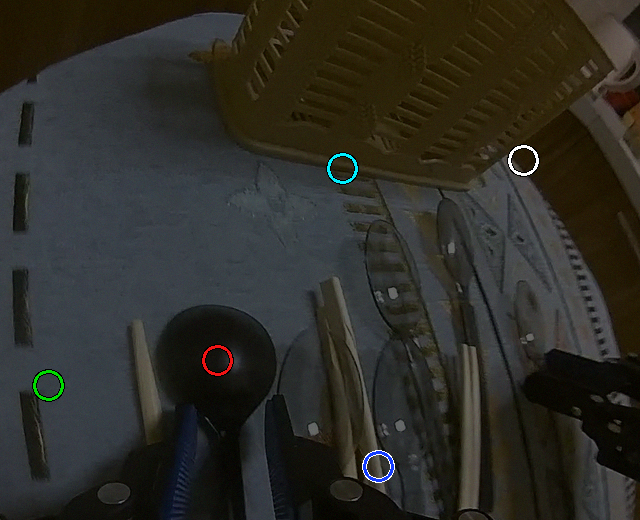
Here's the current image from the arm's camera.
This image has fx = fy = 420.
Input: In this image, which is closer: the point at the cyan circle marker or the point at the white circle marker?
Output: the point at the cyan circle marker
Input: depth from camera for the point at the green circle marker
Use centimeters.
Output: 10.1 cm
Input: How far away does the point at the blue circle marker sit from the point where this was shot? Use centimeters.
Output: 14.2 cm
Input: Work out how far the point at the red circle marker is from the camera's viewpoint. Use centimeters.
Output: 12.2 cm
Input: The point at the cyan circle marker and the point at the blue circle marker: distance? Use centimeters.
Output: 14.3 cm
